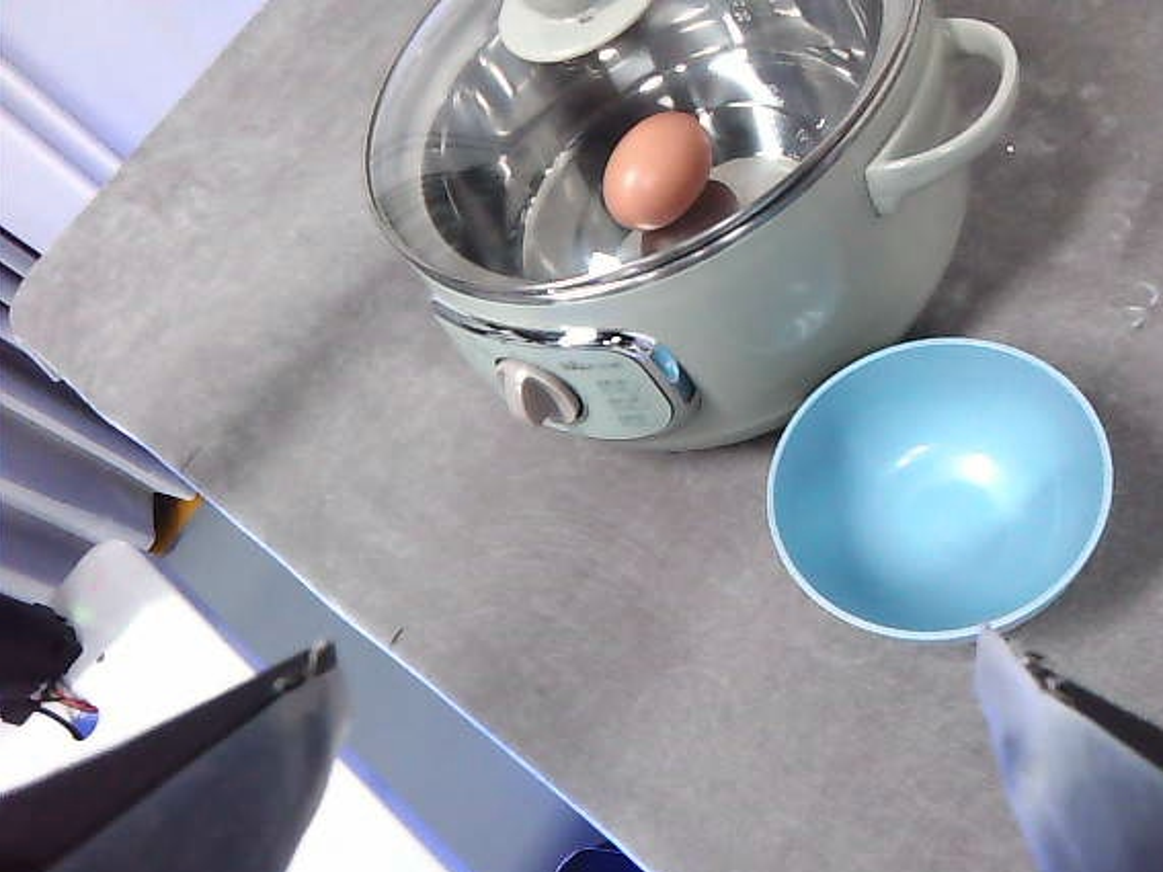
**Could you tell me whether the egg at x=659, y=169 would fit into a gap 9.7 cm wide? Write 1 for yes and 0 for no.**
1

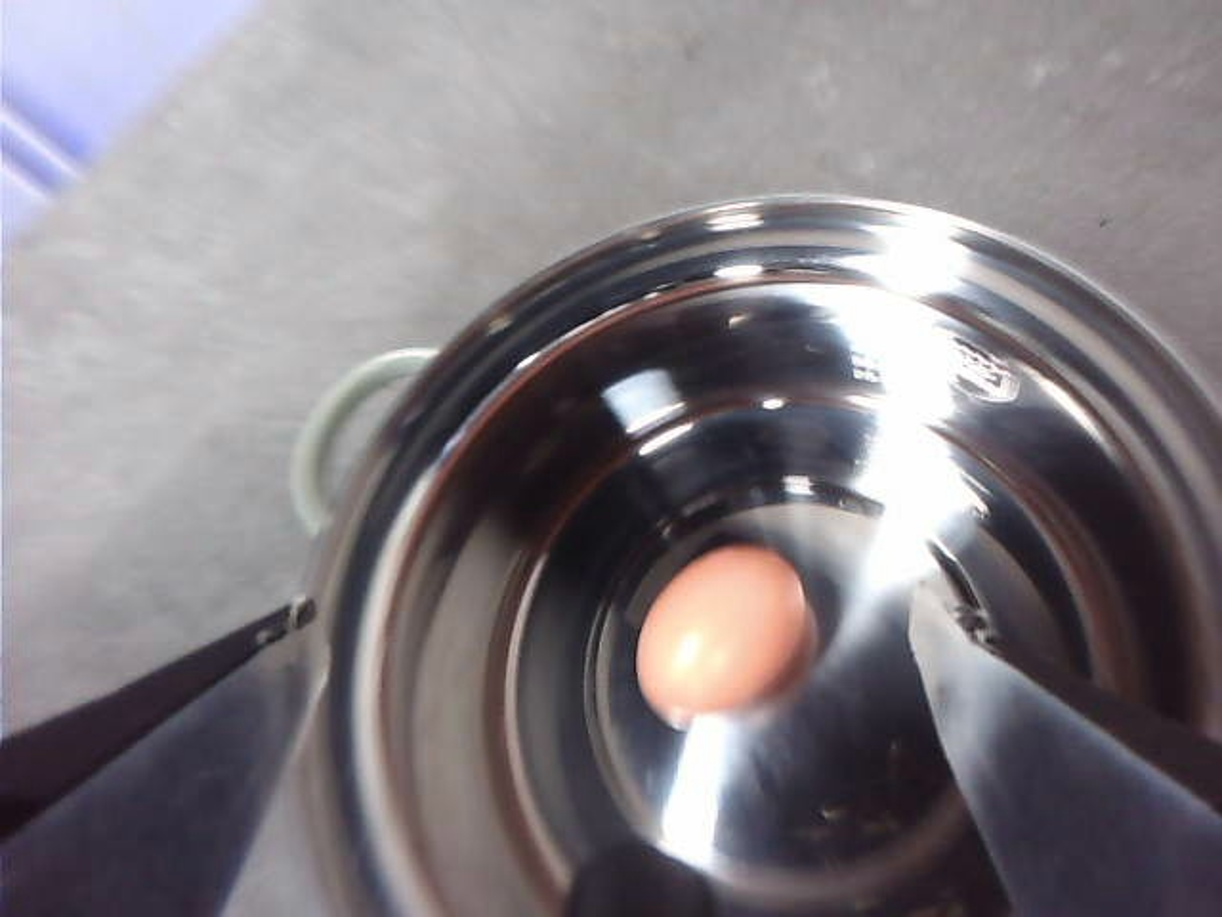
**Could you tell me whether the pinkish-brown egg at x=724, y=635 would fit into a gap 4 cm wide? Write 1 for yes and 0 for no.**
0

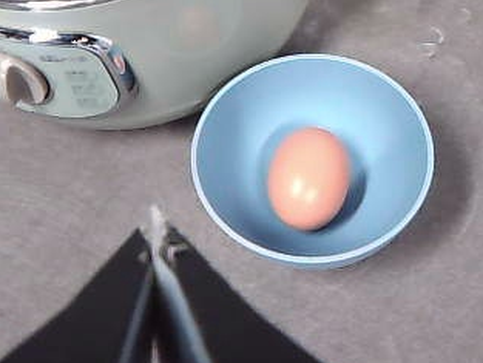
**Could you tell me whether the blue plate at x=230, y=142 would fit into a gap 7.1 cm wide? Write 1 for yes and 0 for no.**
0

